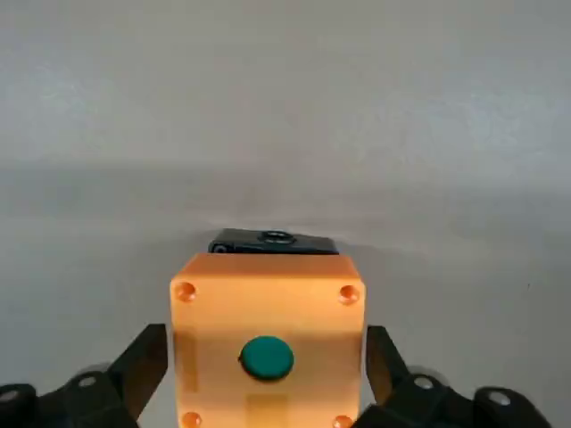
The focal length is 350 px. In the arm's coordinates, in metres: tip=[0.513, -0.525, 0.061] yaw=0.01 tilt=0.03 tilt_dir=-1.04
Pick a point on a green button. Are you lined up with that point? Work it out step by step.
Green button: at (266, 357)
Spot straight below the gripper: (268, 331)
Gap right in the image ~ 0.000 m
Gap up in the image ~ -0.001 m
Image right, in the arm's axes = (cos(yaw), sin(yaw)) = (cos(0.01), sin(0.01)) = (1.000, 0.010)
Image up, in the arm's axes = (-sin(yaw), cos(yaw)) = (-0.010, 1.000)
Move = gap right * image right + gap up * image up = 0.000 * (1.000, 0.010) + (-0.001) * (-0.010, 1.000) = (0.000, -0.001) m
Goal = tip + move = (0.513, -0.525) + (0.000, -0.001) = (0.513, -0.526) m
Length of the move = sqrt(0.000**2 + (-0.001)**2) = 0.001 m
Lined up (within 0.02 m)? 0.001 < 0.02, so yes
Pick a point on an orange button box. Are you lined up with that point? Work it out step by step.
Orange button box: at (268, 308)
Spot straight below the gripper: (268, 331)
Gap right in the image ~ 0.001 m
Gap up in the image ~ 0.019 m
Image right, in the arm's axes = (cos(yaw), sin(yaw)) = (cos(0.01), sin(0.01)) = (1.000, 0.010)
Image up, in the arm's axes = (-sin(yaw), cos(yaw)) = (-0.010, 1.000)
Move = gap right * image right + gap up * image up = 0.001 * (1.000, 0.010) + 0.019 * (-0.010, 1.000) = (0.001, 0.019) m
Goal = tip + move = (0.513, -0.525) + (0.001, 0.019) = (0.514, -0.506) m
Length of the move = sqrt(0.001**2 + 0.019**2) = 0.019 m
Lined up (within 0.02 m)? 0.019 < 0.02, so yes
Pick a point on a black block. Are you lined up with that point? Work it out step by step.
Black block: at (275, 242)
Spot straight below the gripper: (268, 331)
Gap right in the image ~ 0.001 m
Gap up in the image ~ 0.032 m
Image right, in the arm's axes = (cos(yaw), sin(yaw)) = (cos(0.01), sin(0.01)) = (1.000, 0.010)
Image up, in the arm's axes = (-sin(yaw), cos(yaw)) = (-0.010, 1.000)
Move = gap right * image right + gap up * image up = 0.001 * (1.000, 0.010) + 0.032 * (-0.010, 1.000) = (0.001, 0.032) m
Goal = tip + move = (0.513, -0.525) + (0.001, 0.032) = (0.514, -0.493) m
Length of the move = sqrt(0.001**2 + 0.032**2) = 0.032 m
Lined up (within 0.02 m)? 0.032 >= 0.02, so no
